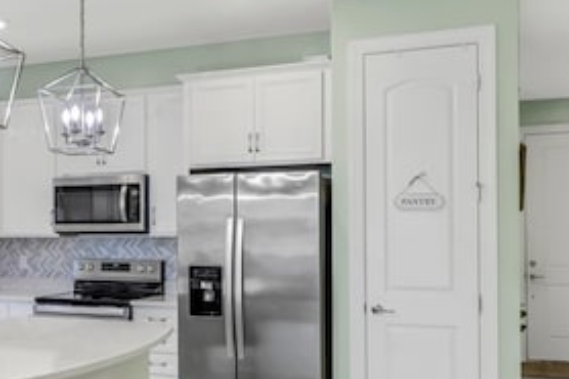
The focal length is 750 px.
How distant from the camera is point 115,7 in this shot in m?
4.60

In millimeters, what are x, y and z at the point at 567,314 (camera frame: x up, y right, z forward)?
(-1297, 2821, 8213)

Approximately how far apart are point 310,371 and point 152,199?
1.77 metres

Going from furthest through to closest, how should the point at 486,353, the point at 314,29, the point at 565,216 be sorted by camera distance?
the point at 565,216
the point at 314,29
the point at 486,353

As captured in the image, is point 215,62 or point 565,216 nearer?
point 215,62

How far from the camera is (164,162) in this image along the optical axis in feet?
17.7

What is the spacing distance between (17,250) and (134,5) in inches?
99.8

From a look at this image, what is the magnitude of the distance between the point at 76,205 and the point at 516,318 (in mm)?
3057

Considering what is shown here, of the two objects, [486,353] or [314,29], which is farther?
[314,29]

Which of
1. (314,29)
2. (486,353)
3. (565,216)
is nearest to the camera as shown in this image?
(486,353)

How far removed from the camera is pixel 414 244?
4448mm

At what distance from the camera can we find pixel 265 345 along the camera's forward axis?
14.9 ft

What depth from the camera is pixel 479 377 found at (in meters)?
4.31

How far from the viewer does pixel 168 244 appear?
222 inches

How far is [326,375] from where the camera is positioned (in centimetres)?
454

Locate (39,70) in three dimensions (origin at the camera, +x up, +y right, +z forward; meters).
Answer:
(0.99, -2.01, 6.02)

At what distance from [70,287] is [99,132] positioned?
2.81 m

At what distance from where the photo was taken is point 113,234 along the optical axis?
18.5 feet

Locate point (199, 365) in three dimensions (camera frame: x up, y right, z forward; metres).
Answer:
(-1.12, -0.53, 4.66)

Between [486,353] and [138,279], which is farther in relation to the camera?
[138,279]

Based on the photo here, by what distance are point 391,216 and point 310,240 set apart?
48cm

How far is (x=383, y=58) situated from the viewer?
4.56 metres

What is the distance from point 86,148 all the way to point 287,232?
4.58ft
